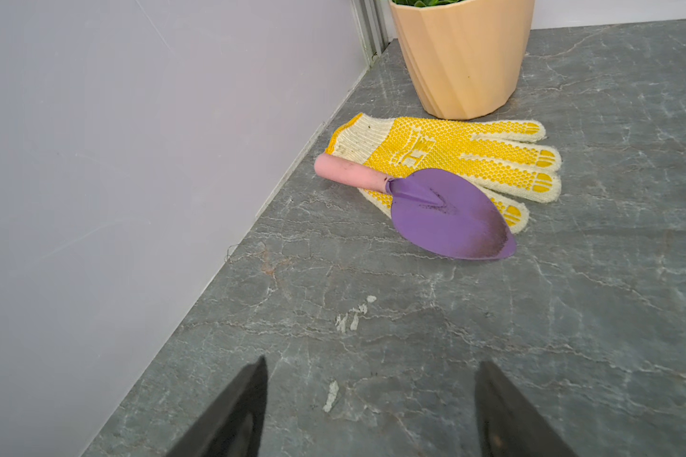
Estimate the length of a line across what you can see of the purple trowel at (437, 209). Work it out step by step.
Real size ≈ 20.4 cm
Edge pixels: (324, 153), (515, 249)
Size in the image = sqrt((515 - 324)^2 + (249 - 153)^2) = 214 px
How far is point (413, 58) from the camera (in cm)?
31.7
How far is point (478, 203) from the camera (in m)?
0.260
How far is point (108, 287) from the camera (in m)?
0.279
